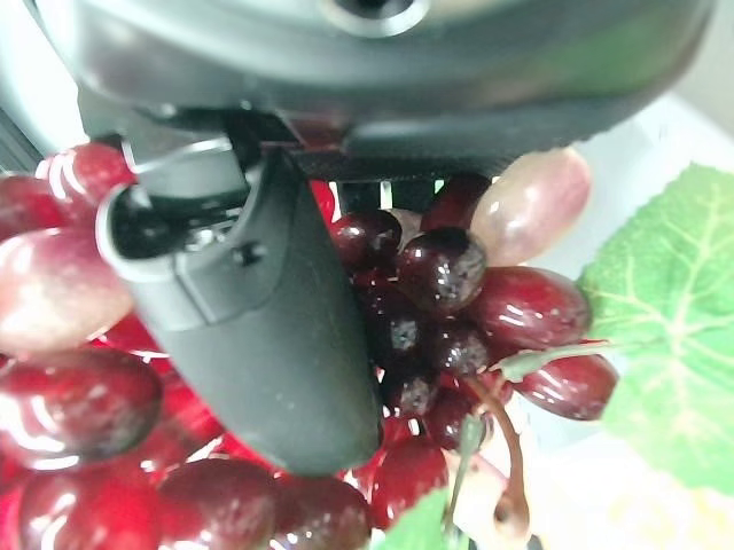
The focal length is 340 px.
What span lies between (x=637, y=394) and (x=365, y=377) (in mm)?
67

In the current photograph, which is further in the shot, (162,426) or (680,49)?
(162,426)

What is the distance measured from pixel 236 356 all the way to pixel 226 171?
3.1cm

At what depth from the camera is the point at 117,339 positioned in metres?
0.081

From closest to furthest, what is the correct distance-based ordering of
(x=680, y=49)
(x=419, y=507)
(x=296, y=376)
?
(x=680, y=49)
(x=296, y=376)
(x=419, y=507)

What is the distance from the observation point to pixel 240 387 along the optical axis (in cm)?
6.5

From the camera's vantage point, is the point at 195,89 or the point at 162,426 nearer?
the point at 195,89

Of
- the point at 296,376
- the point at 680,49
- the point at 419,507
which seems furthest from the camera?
the point at 419,507

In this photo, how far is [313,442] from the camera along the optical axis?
0.078 metres

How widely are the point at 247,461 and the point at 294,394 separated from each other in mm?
28

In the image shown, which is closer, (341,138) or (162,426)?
(341,138)

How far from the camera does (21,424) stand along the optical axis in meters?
0.061

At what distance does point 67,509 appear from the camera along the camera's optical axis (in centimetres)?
6.4

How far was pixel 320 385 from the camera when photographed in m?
0.071

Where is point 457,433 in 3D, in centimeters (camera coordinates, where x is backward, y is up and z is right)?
(-9.7, -4.1, 2.7)

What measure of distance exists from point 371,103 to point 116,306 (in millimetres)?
62

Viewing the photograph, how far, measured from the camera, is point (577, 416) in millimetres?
98

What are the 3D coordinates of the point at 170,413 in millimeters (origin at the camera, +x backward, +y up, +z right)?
(-79, -29, -44)

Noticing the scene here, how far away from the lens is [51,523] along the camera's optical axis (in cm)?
6.2

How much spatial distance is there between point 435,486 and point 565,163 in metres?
0.093

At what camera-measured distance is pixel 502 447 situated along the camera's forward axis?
10.7 centimetres

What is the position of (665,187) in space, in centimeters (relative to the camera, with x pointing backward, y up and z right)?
(-8.1, 2.4, 7.3)

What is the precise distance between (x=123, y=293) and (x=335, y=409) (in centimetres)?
4.9
